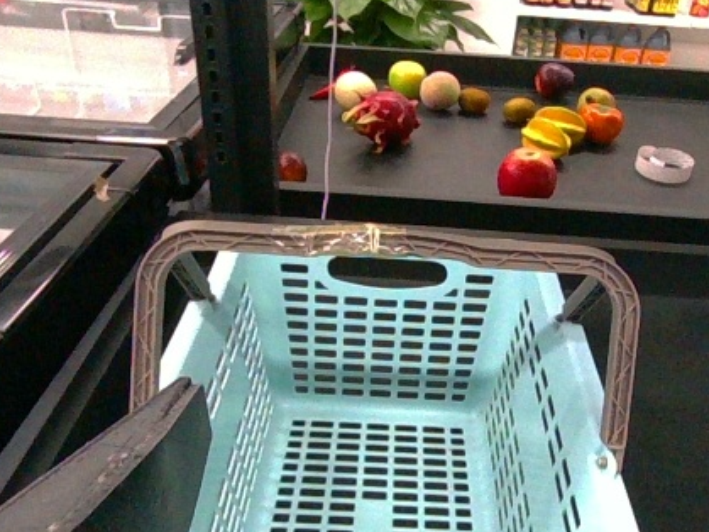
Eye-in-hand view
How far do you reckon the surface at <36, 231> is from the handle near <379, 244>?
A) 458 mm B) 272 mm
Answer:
A
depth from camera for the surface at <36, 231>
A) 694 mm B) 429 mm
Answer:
A
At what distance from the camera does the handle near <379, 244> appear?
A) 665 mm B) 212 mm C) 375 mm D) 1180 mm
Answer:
C
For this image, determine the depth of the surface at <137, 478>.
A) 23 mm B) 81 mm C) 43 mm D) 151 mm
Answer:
B
